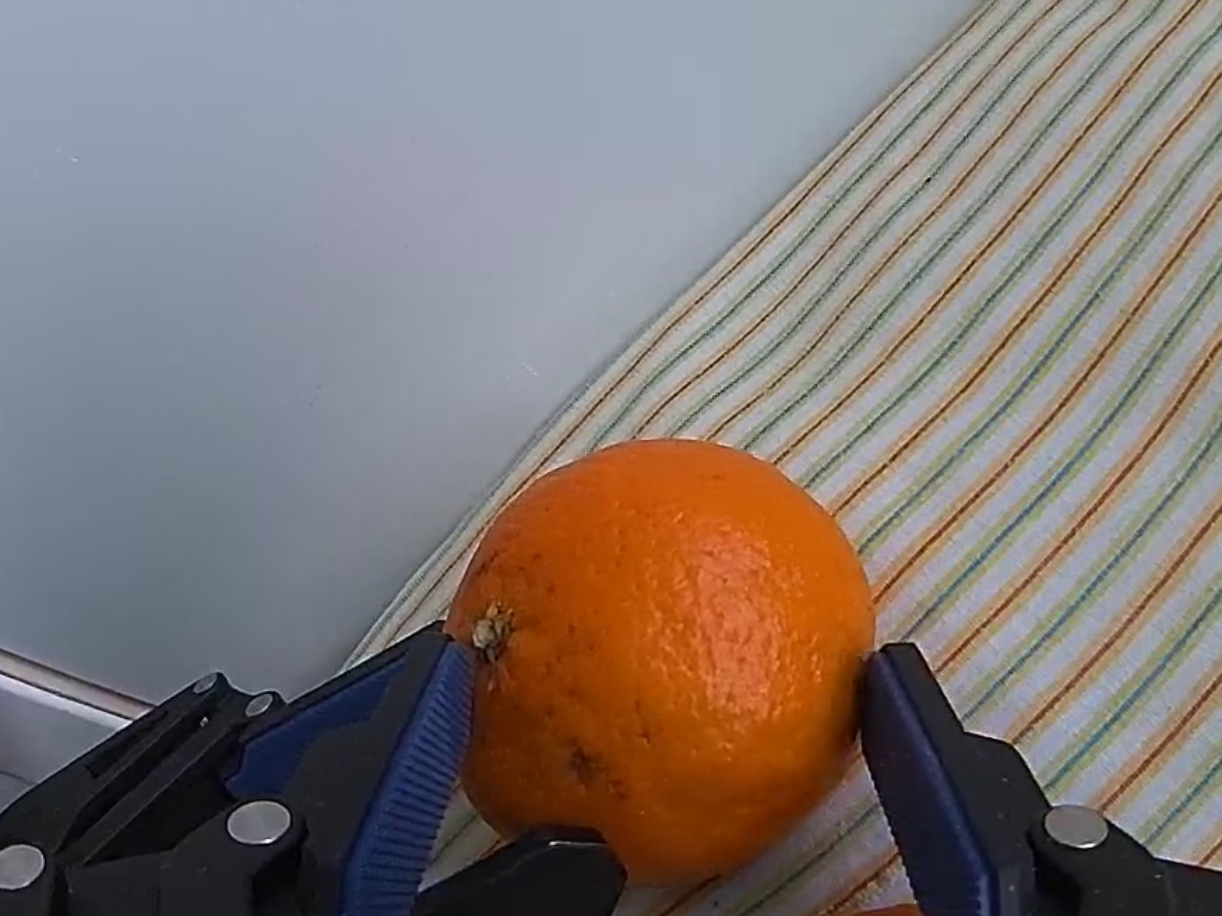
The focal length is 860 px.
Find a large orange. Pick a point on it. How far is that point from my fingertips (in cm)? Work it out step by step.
Where the fingertips would meet: pixel (662, 675), depth ≈ 12.9 cm
Large orange: pixel (662, 613), depth ≈ 10.0 cm
Ahead = object depth - fingertip depth = 10.0 - 12.9 = -2.9 cm
Right of the fingertips ≈ 0.0 cm
Down from the fingertips ≈ -1.6 cm
Distance = √(ahead² + right² + down²) = √((-2.9)² + 0.0² + (-1.6)²) = 3.3 cm
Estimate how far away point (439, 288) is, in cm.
16.7
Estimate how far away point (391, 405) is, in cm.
17.8
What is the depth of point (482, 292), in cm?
17.3
